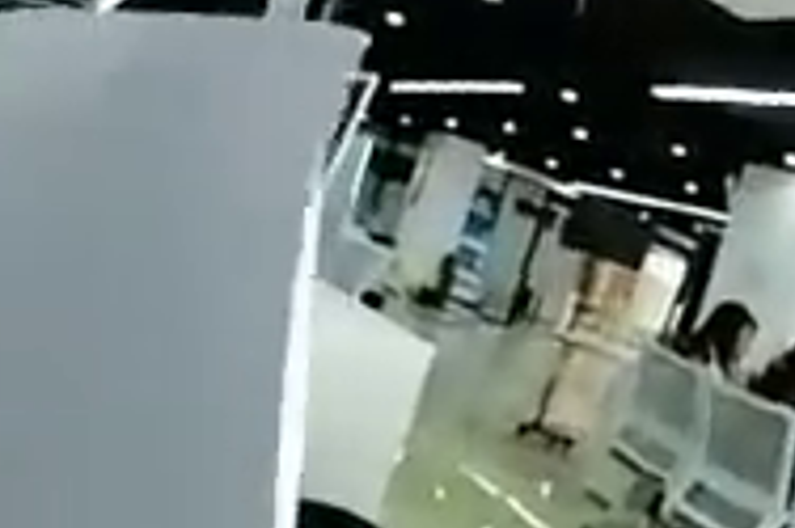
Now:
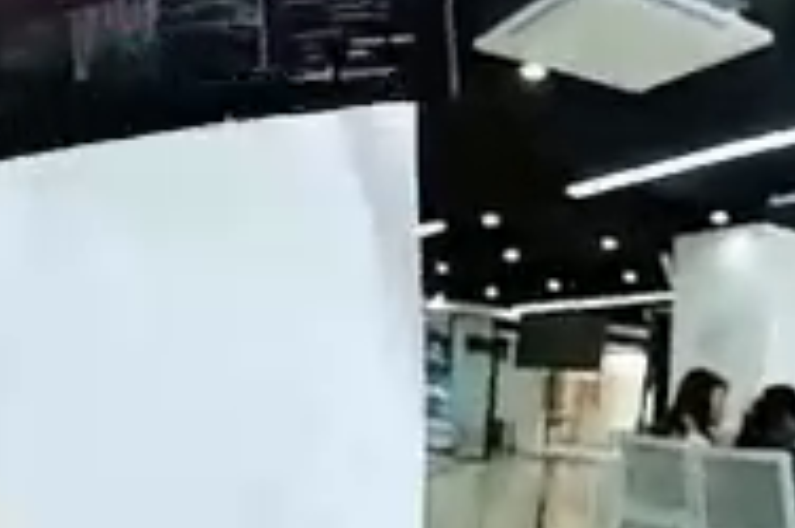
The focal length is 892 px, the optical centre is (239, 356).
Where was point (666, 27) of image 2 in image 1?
out of view
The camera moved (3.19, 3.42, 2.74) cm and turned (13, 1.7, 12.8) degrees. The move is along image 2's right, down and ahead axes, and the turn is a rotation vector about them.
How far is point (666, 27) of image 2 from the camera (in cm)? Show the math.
In image 1: out of view, so can't triangulate
Depth ≈ 290.5 cm
